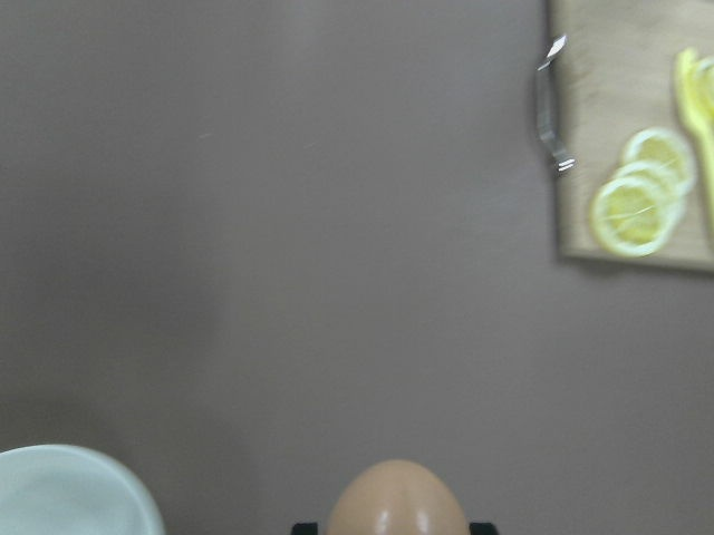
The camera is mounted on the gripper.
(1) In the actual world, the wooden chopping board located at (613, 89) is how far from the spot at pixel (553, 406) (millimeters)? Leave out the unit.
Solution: 248
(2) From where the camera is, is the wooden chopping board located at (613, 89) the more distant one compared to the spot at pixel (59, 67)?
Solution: yes
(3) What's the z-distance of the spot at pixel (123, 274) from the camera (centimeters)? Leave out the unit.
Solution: 31.6
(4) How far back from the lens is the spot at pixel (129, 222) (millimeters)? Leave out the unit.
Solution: 324
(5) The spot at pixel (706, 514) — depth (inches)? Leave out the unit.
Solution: 13.8
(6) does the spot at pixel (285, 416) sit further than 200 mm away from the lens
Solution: yes
